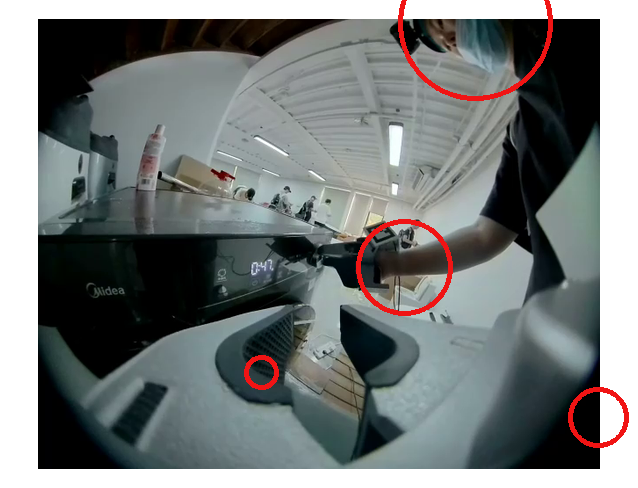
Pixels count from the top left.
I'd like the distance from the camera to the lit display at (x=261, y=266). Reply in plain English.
I'd estimate 0.20 m.
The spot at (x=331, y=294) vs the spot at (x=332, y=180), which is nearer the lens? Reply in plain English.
The spot at (x=331, y=294) is the nearer one.
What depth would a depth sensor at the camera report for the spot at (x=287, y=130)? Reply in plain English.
It's about 2.58 m away.
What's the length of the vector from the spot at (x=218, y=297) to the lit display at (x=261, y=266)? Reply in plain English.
Roughly 0.08 m.
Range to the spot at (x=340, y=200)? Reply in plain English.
It's about 4.65 m away.
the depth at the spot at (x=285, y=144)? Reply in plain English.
3.36 m from the camera.
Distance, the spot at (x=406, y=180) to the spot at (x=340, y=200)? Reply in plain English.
I'd say 2.26 m.
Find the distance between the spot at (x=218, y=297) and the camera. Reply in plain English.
It's about 0.14 m away.
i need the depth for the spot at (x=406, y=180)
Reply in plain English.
It's 3.32 m away.
